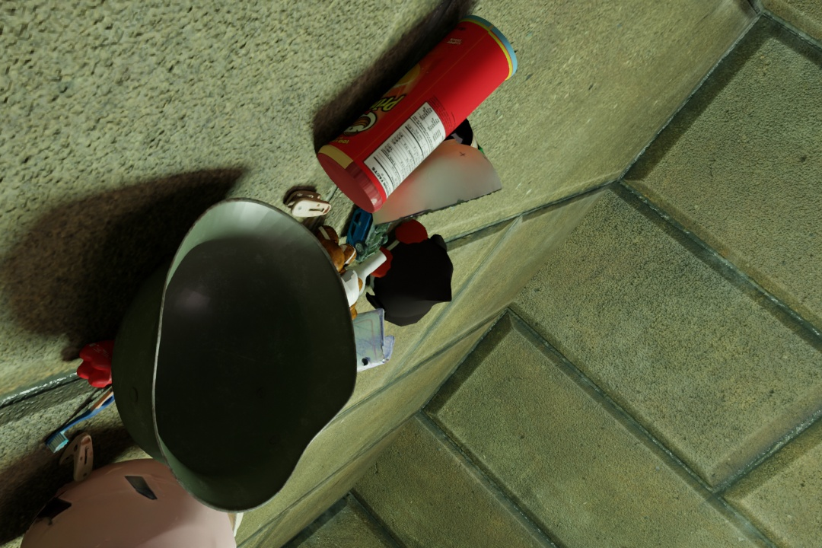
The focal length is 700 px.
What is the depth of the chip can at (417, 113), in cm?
72.7
